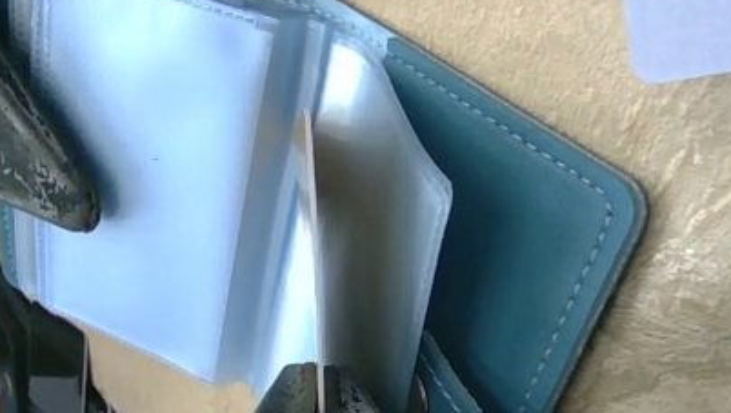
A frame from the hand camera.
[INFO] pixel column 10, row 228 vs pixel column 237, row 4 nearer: pixel column 237, row 4
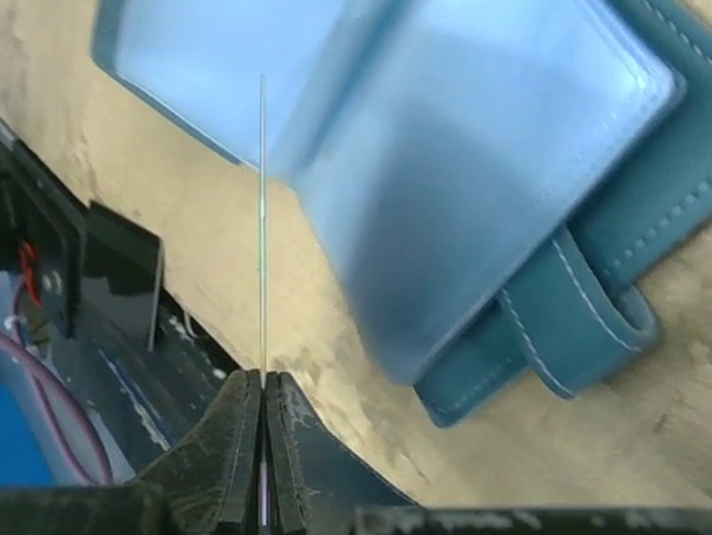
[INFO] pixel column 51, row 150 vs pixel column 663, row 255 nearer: pixel column 663, row 255
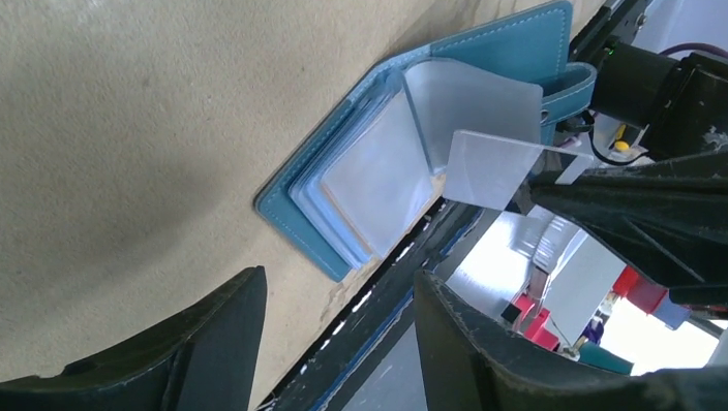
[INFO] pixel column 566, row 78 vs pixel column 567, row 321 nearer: pixel column 566, row 78
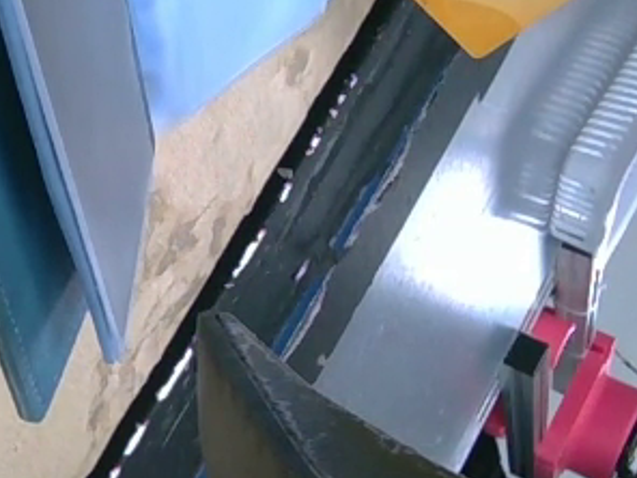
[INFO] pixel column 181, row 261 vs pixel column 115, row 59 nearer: pixel column 115, row 59
